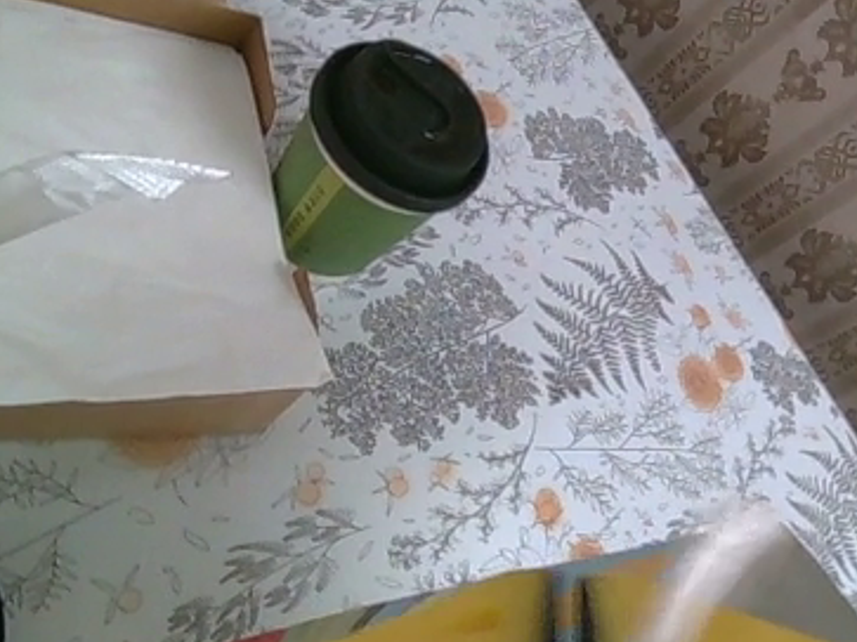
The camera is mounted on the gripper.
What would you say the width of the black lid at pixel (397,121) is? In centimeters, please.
My estimate is 8.7 centimeters.
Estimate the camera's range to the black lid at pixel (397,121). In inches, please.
Estimated at 15.9 inches.
